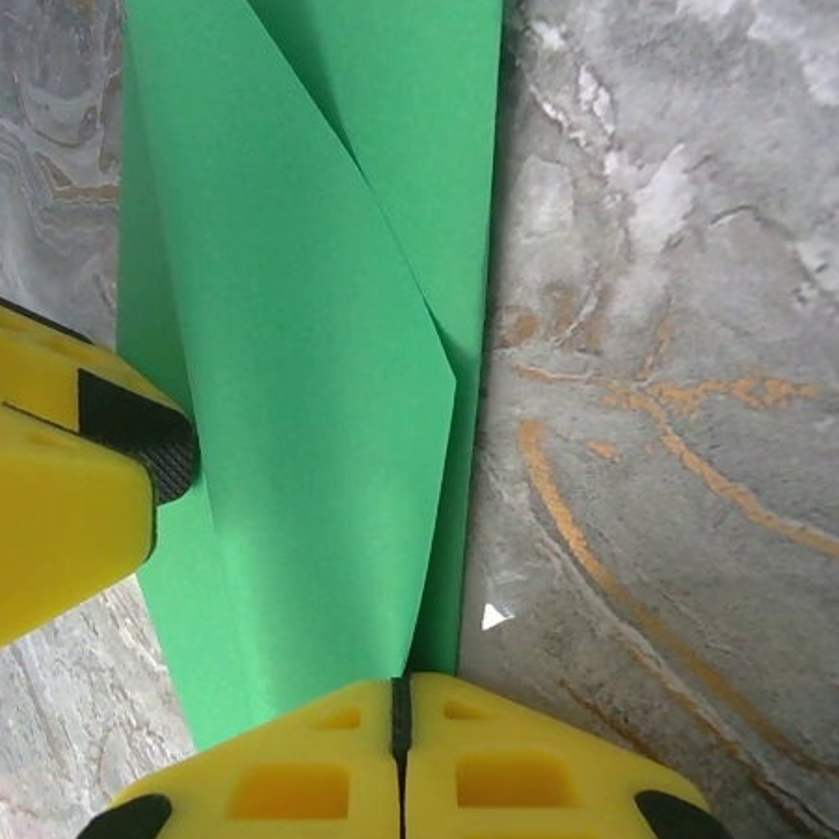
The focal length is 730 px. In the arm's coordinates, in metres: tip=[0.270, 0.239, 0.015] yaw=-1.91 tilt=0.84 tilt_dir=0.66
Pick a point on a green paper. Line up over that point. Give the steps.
Green paper: pixel (307, 133)
Going straight down, the gripper lands at: (426, 704)
Error right in the image ≈ -0.015 m
Error up in the image ≈ 0.078 m
Image right, in the arm's axes = (cos(yaw), sin(yaw)) = (cos(-1.91), sin(-1.91)) = (-0.333, -0.943)
Image up, in the arm's axes = (-sin(yaw), cos(yaw)) = (0.943, -0.333)
Move = error right × image right + error up × image up = -0.015 × (-0.333, -0.943) + 0.078 × (0.943, -0.333) = (0.079, -0.012) m
Goal = tip + move = (0.270, 0.239) + (0.079, -0.012) = (0.349, 0.227) m
Distance to move = √(0.079² + (-0.012)²) = 0.080 m
Lined up to begin with (within 0.02 m)? 0.080 ≥ 0.02, so no
